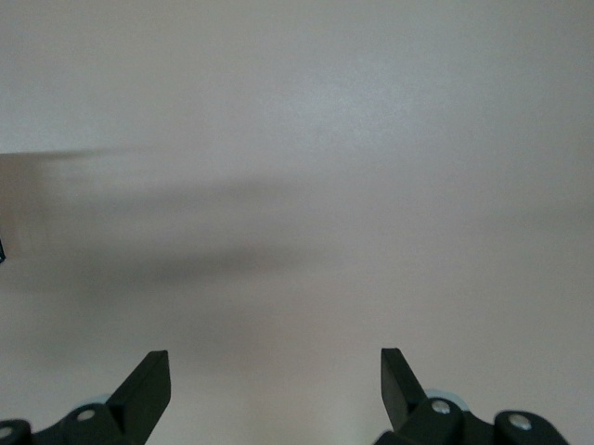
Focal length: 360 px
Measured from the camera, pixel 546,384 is 58.7 cm away.
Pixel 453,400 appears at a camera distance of 59.2 cm.
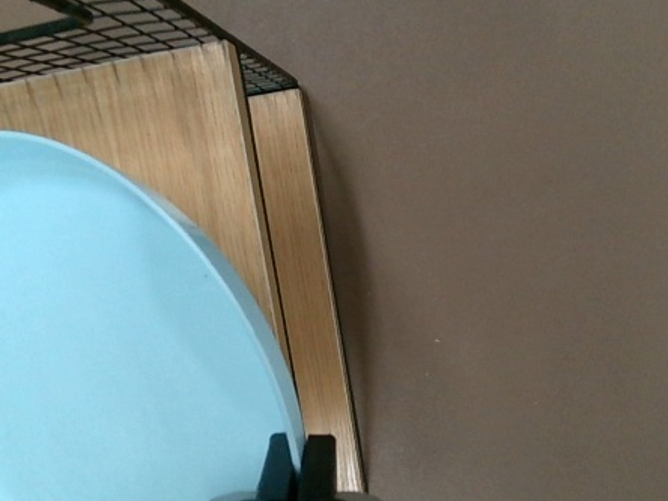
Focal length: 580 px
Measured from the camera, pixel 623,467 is 39.5 cm away.
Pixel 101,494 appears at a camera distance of 19.7 cm.
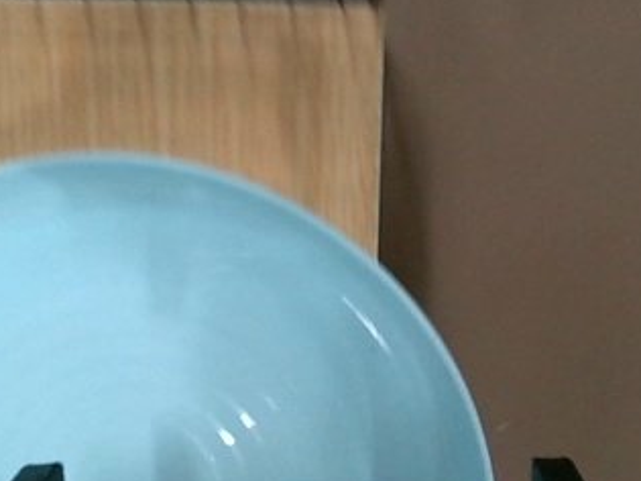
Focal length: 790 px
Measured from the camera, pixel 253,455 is 21.1 cm away.
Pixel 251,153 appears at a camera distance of 19.7 cm.
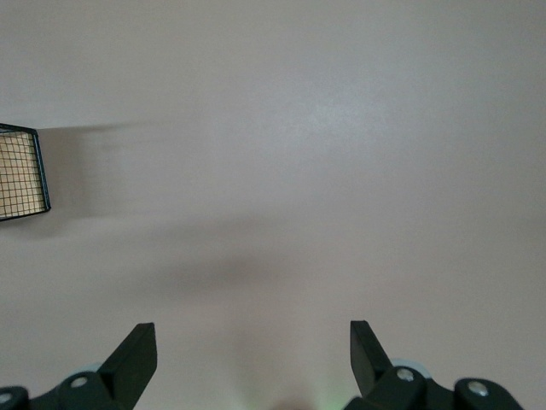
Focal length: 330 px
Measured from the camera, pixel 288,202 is 63.3 cm away.
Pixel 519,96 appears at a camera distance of 59.5 cm.
